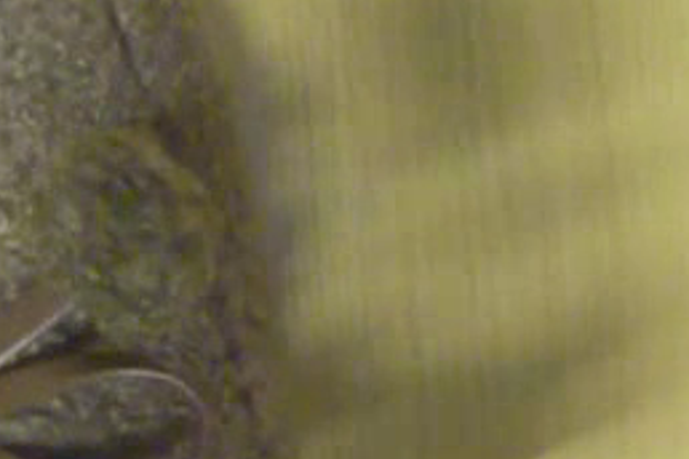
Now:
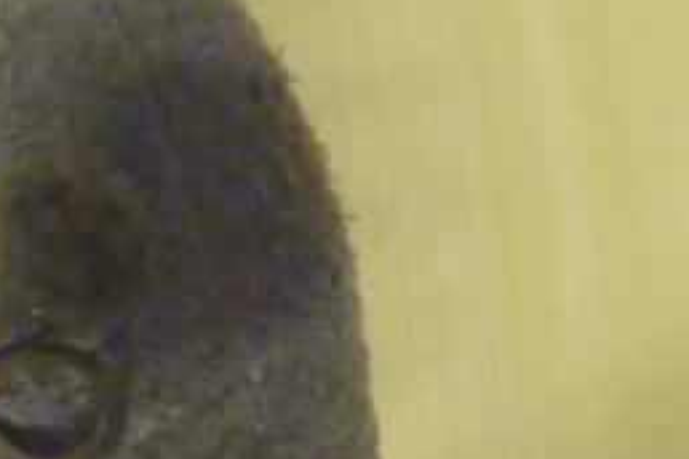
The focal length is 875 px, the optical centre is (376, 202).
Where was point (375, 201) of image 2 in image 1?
[370, 345]
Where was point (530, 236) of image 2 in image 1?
[656, 376]
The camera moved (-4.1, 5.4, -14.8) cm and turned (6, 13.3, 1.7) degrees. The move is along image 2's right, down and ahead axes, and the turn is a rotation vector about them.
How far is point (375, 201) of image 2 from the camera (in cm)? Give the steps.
Match in image 1: (370, 345)
Lens distortion: too large to triangulate
Estimated depth ≈ 32.0 cm
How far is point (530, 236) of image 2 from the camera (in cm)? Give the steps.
Match in image 1: (656, 376)
Lens distortion: too large to triangulate
Estimated depth ≈ 35.7 cm
